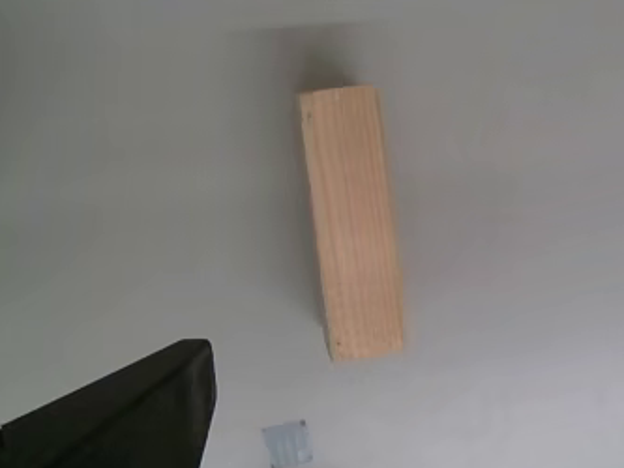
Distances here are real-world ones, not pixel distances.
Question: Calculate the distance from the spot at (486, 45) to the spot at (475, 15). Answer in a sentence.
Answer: The direct distance between the spot at (486, 45) and the spot at (475, 15) works out to 0.017 meters.

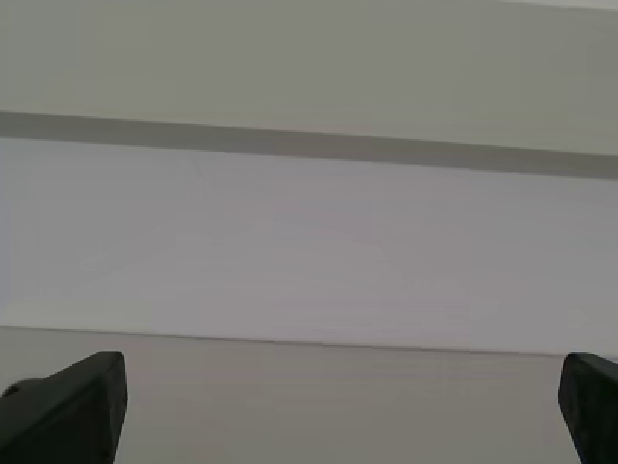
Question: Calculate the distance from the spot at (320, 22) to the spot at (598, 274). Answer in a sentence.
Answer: The direct distance between the spot at (320, 22) and the spot at (598, 274) works out to 0.450 meters.

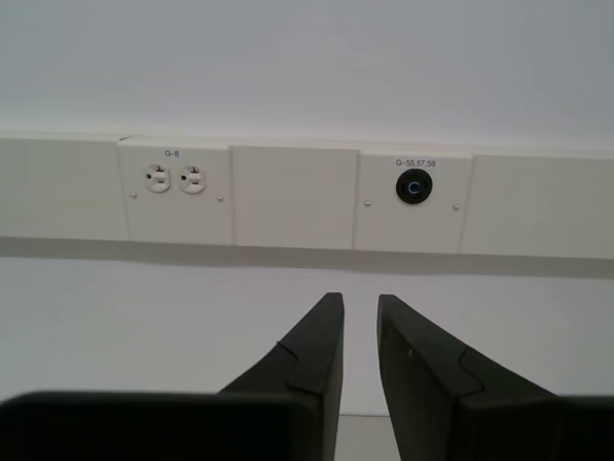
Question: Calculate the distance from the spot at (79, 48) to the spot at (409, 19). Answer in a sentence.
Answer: The direct distance between the spot at (79, 48) and the spot at (409, 19) works out to 0.367 meters.

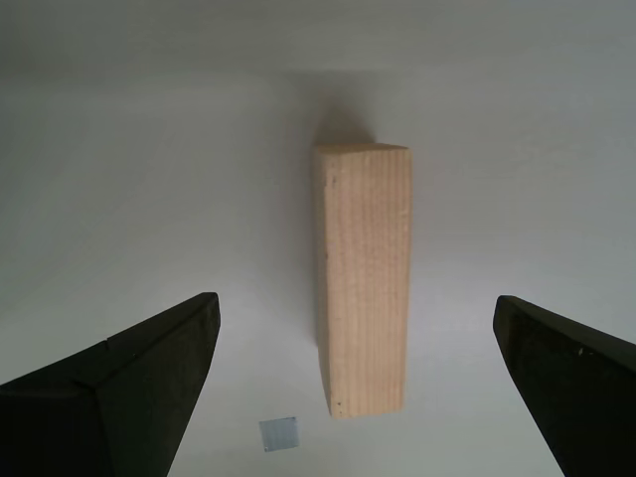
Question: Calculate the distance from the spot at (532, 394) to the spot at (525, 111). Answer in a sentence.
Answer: The direct distance between the spot at (532, 394) and the spot at (525, 111) works out to 0.173 meters.

